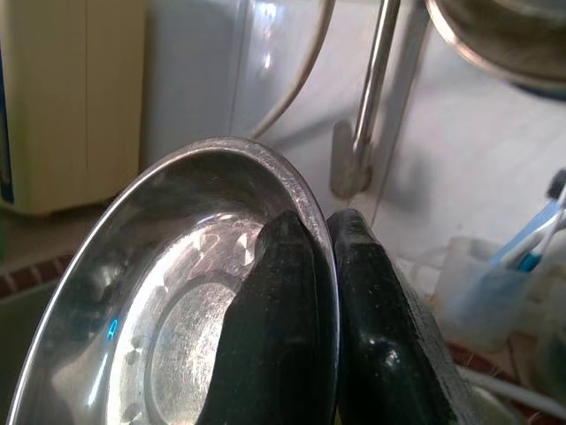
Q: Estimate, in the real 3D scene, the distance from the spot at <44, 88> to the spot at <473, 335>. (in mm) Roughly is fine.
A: 441
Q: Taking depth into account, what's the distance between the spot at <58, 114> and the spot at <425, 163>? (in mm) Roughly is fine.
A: 363
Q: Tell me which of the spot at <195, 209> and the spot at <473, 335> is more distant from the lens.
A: spot at <473, 335>
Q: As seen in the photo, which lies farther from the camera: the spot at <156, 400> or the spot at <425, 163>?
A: spot at <425, 163>
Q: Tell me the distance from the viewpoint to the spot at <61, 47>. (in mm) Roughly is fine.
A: 331
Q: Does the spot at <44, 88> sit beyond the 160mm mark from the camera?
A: Yep
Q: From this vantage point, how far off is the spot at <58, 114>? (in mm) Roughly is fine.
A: 344
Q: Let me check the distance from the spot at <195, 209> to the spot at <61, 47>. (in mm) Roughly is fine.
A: 275
